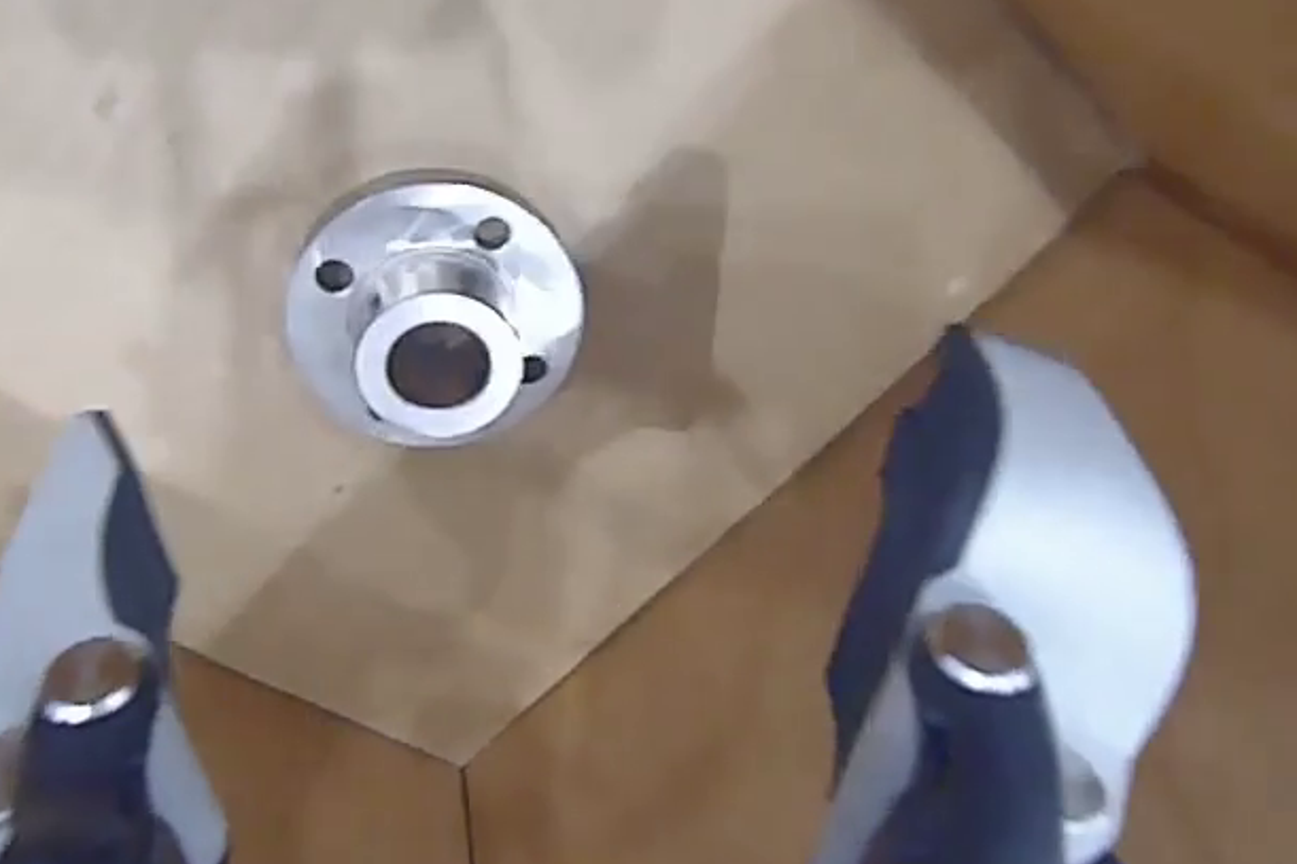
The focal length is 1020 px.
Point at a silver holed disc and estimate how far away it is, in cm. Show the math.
Location: (431, 300)
Edges: (285, 310), (582, 310)
Span in the image = 582 - 285 = 297 px
Real span ≈ 5.6 cm
Depth = focal length × real span / span in the image = 1020 × 5.6 / 297 = 19.2 cm
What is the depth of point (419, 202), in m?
0.183
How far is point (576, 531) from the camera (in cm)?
23.5
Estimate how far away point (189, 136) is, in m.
0.175
